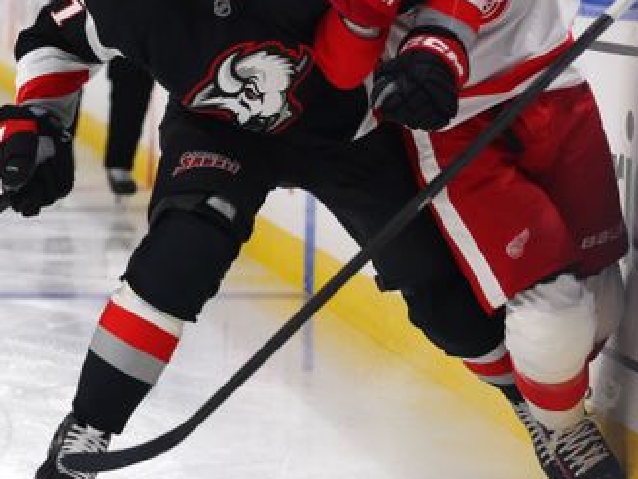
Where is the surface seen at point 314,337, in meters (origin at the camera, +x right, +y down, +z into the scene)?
(-0.01, 0.22, 10.34)

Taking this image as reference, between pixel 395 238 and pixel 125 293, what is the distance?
58 centimetres

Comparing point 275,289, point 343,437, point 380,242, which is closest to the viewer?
point 380,242

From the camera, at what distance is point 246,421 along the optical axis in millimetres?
8529

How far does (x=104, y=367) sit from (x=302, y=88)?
520 mm

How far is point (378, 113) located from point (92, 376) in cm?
59

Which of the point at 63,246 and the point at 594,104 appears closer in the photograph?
the point at 594,104

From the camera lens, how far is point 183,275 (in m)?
6.79

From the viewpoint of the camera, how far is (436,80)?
6.54 meters

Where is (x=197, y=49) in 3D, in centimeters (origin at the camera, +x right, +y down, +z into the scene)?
(-18, -28, 679)

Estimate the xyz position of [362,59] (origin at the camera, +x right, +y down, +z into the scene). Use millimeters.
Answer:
(64, -263, 6747)

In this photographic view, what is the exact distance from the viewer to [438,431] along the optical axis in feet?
27.7

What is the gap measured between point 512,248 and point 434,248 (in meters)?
0.27

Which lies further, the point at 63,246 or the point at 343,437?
the point at 63,246

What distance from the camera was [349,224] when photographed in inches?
291

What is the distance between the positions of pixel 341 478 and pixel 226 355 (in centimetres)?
224

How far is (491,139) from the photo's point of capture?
6773 millimetres

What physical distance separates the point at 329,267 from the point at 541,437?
3834 millimetres

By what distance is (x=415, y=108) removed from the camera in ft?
21.5

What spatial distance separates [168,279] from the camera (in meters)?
6.79

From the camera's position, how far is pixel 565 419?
283 inches

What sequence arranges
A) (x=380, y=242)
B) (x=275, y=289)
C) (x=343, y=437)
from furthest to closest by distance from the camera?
(x=275, y=289)
(x=343, y=437)
(x=380, y=242)

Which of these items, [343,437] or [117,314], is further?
[343,437]
